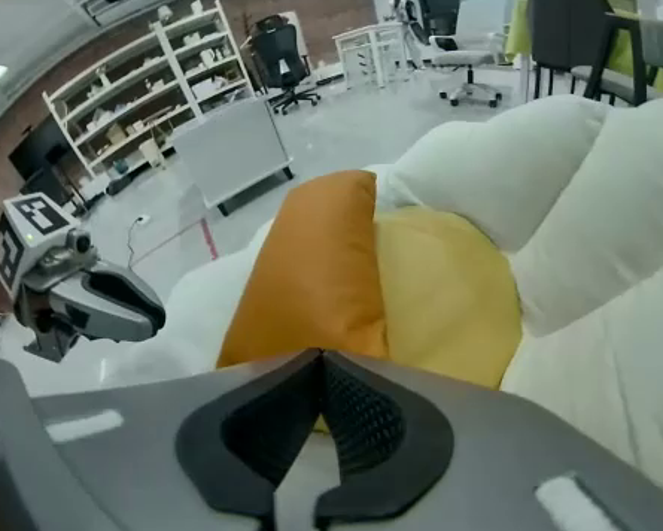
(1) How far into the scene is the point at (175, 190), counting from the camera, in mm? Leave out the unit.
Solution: 1620
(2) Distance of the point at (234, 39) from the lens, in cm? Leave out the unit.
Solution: 252.2
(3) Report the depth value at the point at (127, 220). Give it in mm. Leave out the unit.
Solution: 1519
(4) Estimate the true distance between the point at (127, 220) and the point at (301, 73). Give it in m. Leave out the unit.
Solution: 2.464
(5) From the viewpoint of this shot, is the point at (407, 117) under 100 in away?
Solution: yes
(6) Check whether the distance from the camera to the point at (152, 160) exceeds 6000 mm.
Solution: no
